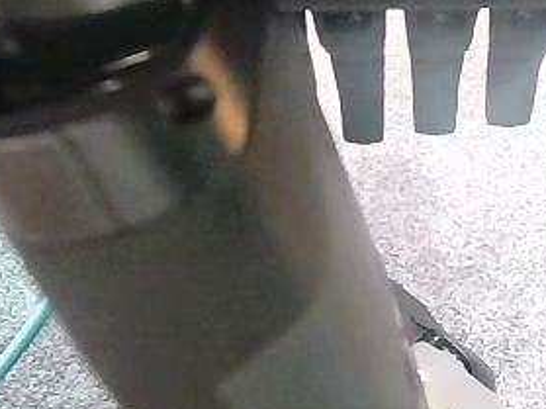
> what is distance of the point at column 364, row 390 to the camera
Roughly 83 mm
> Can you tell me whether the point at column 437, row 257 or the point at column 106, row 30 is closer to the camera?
The point at column 106, row 30
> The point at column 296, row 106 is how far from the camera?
Roughly 67 mm
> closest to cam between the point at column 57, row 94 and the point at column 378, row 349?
The point at column 57, row 94
